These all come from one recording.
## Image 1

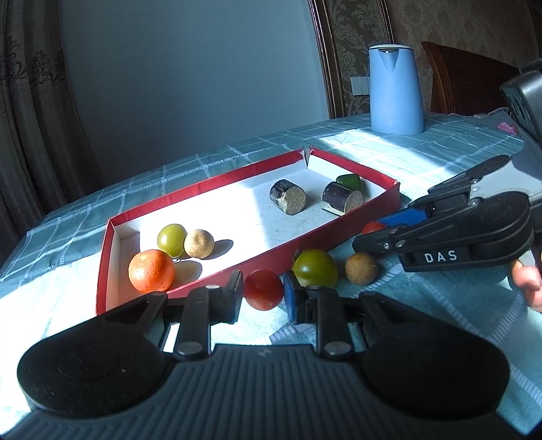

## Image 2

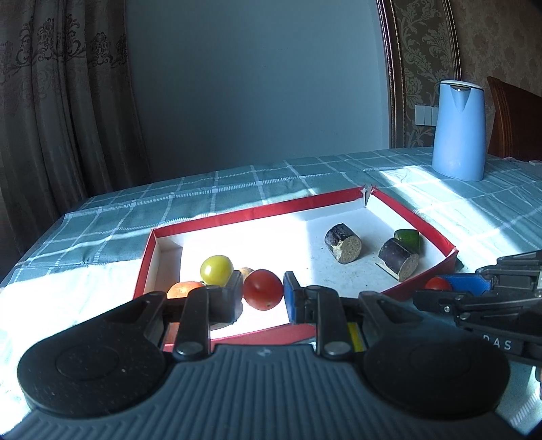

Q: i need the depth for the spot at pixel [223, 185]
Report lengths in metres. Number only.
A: 0.549
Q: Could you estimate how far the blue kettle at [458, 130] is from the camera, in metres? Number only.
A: 0.425
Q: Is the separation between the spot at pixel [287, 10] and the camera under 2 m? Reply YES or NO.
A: YES.
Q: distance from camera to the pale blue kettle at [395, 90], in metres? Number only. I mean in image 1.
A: 0.496
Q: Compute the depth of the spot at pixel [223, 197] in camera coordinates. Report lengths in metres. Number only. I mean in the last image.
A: 0.478
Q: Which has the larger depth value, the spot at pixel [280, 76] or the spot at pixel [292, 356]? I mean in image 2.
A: spot at pixel [280, 76]
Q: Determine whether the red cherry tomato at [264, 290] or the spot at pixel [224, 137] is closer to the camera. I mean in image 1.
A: red cherry tomato at [264, 290]
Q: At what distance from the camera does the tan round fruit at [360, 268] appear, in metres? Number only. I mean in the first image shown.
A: 0.175
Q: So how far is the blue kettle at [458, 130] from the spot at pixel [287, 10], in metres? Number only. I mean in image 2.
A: 0.922
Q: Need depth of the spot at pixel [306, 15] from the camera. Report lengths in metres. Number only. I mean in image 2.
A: 0.868
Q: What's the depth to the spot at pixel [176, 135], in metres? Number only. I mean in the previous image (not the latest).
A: 1.128
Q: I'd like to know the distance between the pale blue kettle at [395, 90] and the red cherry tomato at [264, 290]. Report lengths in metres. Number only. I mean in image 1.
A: 0.589
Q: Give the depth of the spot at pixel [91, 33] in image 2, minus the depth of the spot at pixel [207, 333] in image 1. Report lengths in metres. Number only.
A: 0.654
